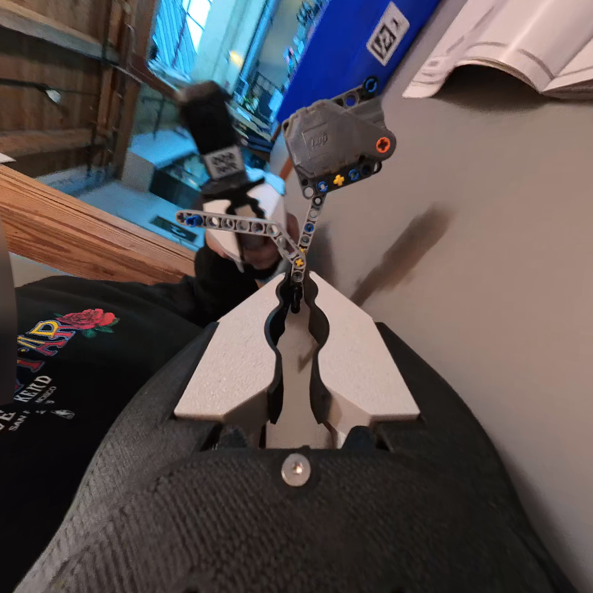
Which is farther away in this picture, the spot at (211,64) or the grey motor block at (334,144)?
The spot at (211,64).
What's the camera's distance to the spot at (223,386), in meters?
0.070 m.
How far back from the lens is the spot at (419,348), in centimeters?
12.3 cm.
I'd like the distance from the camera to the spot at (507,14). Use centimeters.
11.9 cm.
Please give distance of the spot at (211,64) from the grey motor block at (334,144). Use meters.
6.804 m.
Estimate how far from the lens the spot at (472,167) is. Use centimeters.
13.9 cm.
